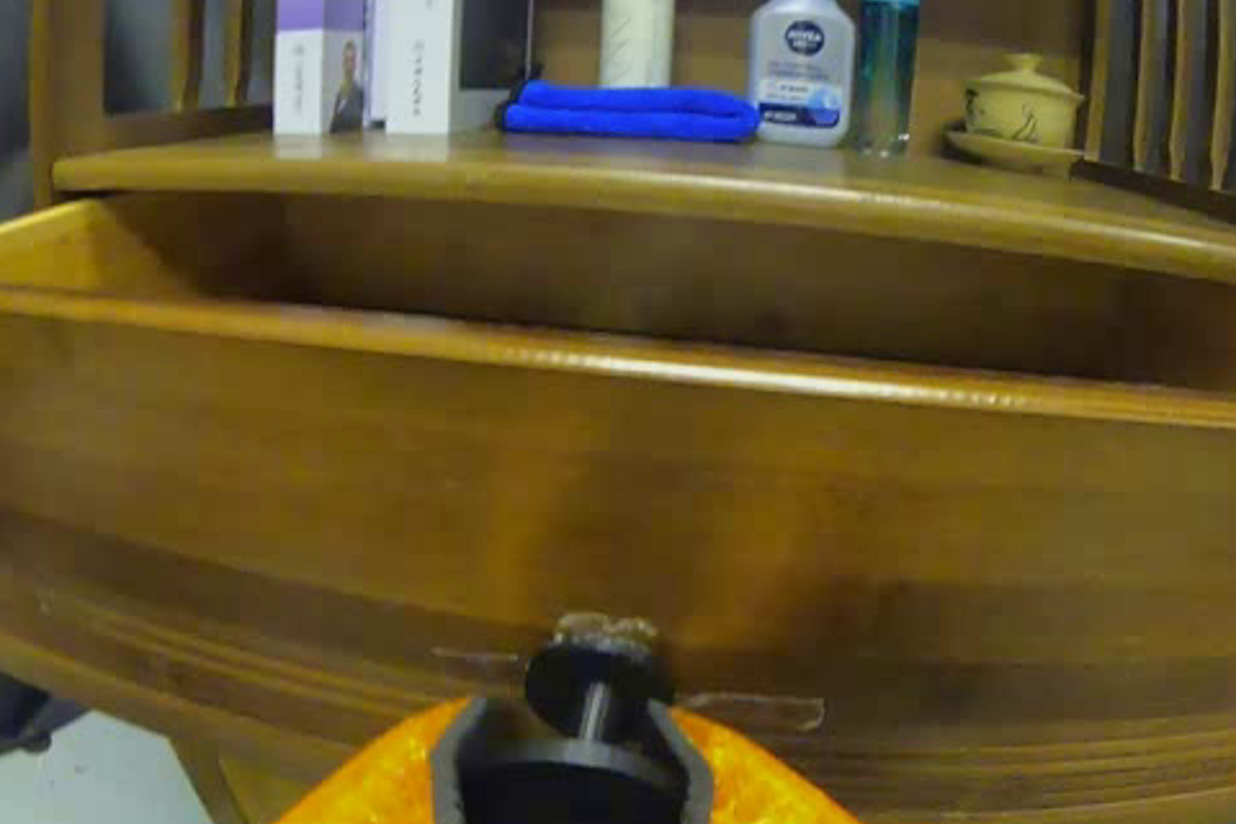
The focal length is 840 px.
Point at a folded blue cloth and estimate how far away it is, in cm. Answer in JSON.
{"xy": [627, 109], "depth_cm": 42.2}
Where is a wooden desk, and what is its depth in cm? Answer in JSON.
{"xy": [724, 189], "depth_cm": 25.7}
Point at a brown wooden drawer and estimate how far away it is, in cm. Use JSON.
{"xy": [699, 505], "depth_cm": 13.6}
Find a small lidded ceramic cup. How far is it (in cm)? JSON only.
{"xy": [1020, 104], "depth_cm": 43.4}
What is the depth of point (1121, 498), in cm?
12.5
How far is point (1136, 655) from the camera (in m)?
0.137
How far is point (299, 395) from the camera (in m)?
0.139
